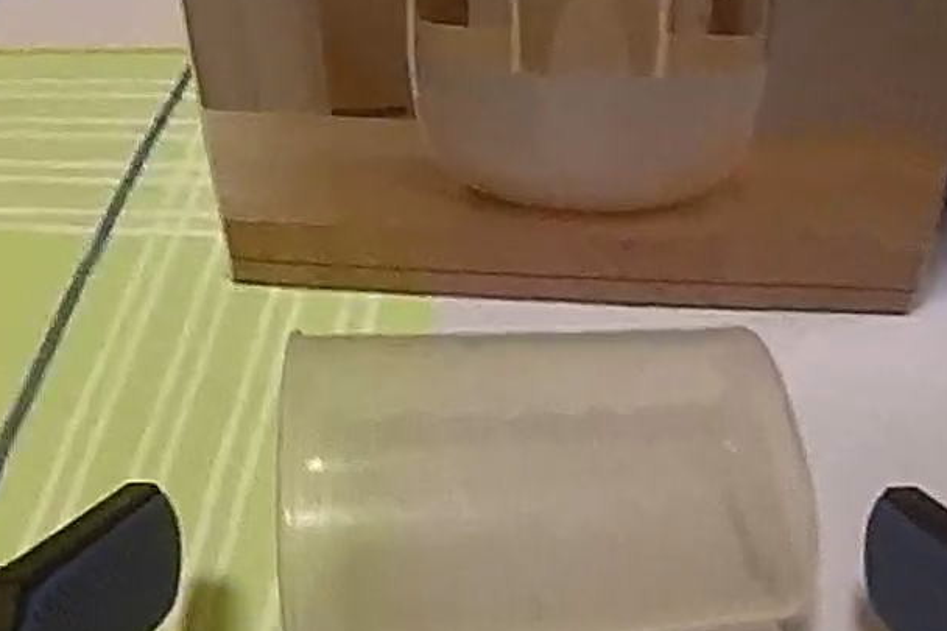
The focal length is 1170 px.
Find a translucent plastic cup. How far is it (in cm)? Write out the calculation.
Pixel: (491, 507)
Edge pixels: (278, 509), (813, 501)
Size in pixels = √((813 - 278)² + (509 - 501)²) = 535 px
Actual size ≈ 7.4 cm
Distance = focal length · actual size / size in pixels = 1170 · 7.4 / 535 = 16.2 cm
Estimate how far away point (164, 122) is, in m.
0.257
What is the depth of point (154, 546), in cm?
12.6
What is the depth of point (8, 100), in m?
0.265
